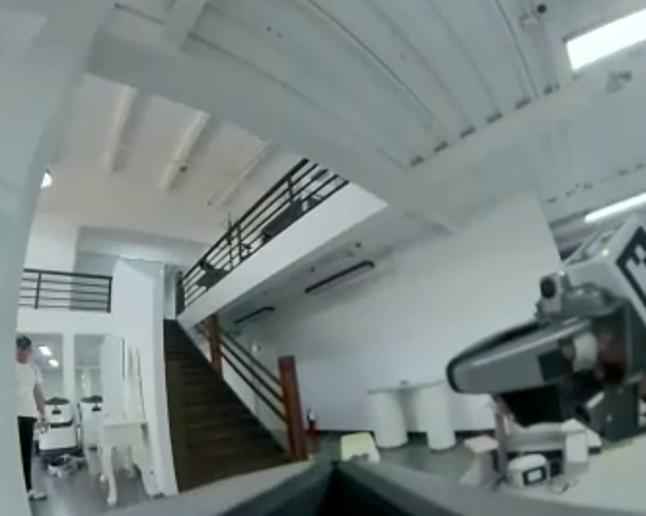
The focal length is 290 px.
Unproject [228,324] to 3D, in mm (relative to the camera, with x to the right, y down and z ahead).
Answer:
(-2022, 1369, 5956)

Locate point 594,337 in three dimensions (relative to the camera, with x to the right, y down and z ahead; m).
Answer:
(0.200, 0.049, 0.164)

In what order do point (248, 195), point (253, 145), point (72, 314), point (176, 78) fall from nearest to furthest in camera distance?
1. point (176, 78)
2. point (72, 314)
3. point (253, 145)
4. point (248, 195)

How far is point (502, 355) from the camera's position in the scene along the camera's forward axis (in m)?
0.185

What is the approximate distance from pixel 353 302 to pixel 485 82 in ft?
10.885

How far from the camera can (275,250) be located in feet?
12.663

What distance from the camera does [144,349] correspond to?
2532mm

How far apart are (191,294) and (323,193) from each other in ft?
12.819

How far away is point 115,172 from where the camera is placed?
19.709 ft

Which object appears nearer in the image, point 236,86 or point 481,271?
point 236,86

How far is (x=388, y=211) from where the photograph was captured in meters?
2.859

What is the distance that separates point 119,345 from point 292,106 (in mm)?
3768

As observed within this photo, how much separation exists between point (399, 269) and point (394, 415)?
1.958m

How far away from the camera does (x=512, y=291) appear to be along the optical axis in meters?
2.941

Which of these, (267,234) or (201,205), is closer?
(267,234)

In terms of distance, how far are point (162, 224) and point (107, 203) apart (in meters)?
1.314

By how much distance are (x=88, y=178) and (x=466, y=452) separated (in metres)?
8.370

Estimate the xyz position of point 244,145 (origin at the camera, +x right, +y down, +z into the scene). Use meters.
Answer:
(-1.670, -2.468, 6.221)

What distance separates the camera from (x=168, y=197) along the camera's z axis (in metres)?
6.761

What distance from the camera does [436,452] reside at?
259.1 cm

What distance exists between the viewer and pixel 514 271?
2973 millimetres

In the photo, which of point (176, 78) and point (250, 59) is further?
point (250, 59)

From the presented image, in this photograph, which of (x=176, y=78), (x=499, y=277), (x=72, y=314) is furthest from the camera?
(x=72, y=314)
